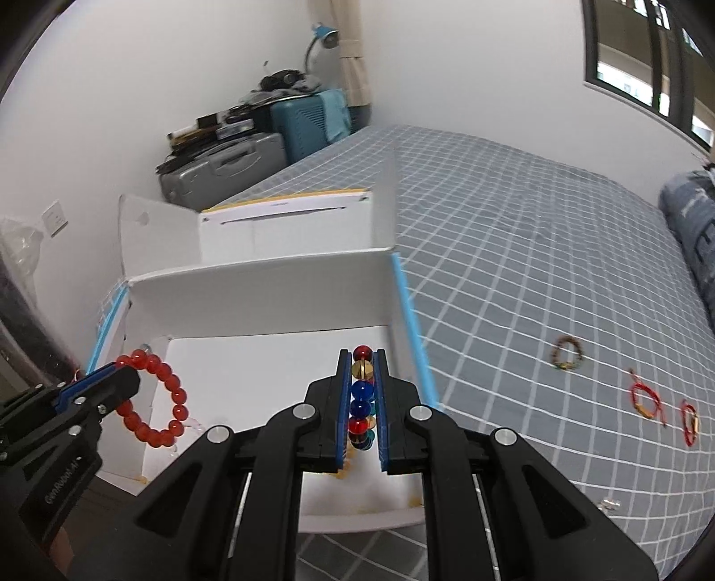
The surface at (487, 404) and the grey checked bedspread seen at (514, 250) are 355 millimetres apart.
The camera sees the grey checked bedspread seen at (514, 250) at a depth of 498 millimetres.
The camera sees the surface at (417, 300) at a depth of 390 millimetres.
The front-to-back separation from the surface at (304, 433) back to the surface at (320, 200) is 405 millimetres.
